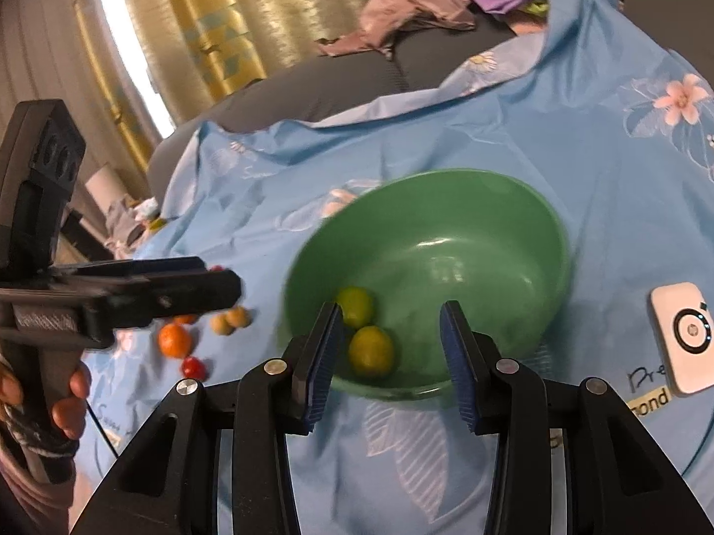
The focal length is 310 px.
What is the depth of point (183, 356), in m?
0.29
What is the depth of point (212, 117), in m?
0.63
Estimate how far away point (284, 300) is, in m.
0.21
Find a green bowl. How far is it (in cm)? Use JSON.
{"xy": [474, 237], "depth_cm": 27.8}
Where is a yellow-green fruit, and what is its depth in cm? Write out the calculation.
Location: (371, 352)
Endpoints: (348, 351), (394, 351)
Span in pixels = 394 - 348 = 46 px
True span ≈ 3.4 cm
Distance = focal length × true span / span in pixels = 310 × 3.4 / 46 = 22.9 cm
